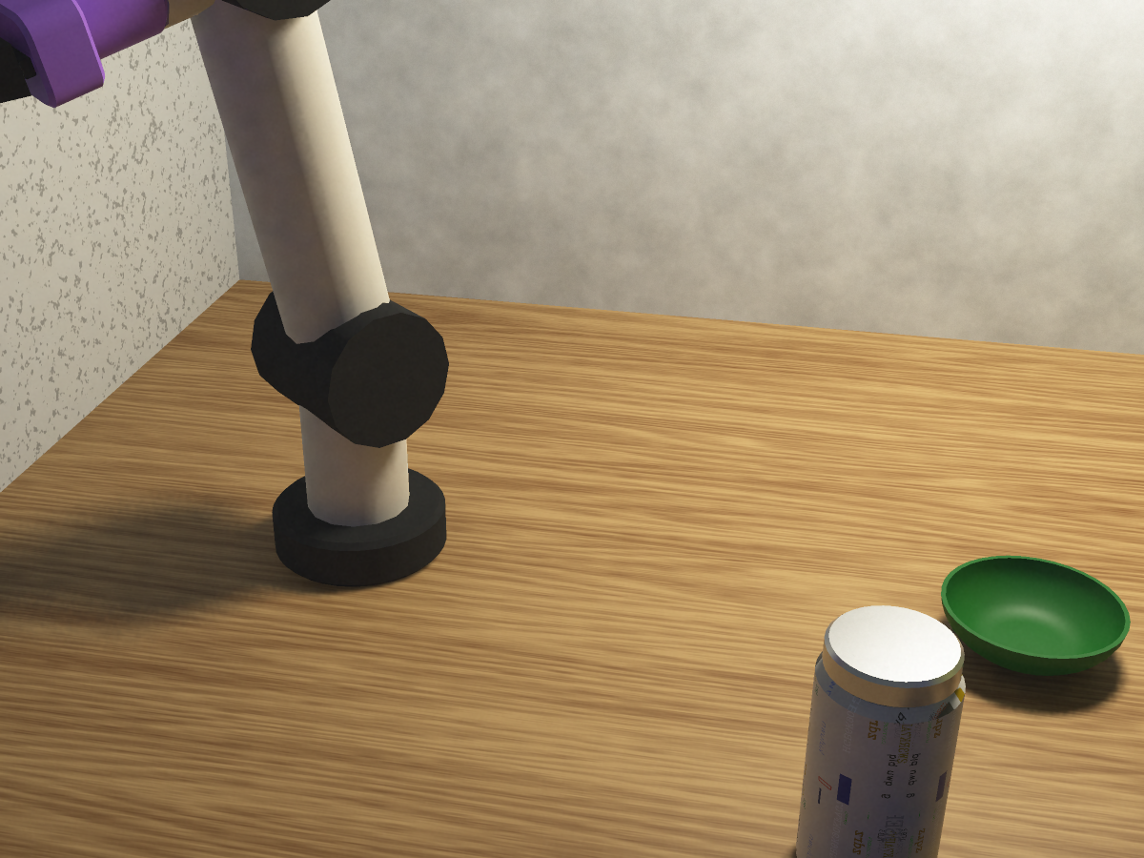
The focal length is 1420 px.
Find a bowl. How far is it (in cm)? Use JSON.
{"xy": [1033, 614], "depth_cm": 93.5}
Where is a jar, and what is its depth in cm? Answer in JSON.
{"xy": [881, 736], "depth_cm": 65.7}
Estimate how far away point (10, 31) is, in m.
0.688
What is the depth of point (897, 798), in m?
0.672
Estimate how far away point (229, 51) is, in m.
0.796
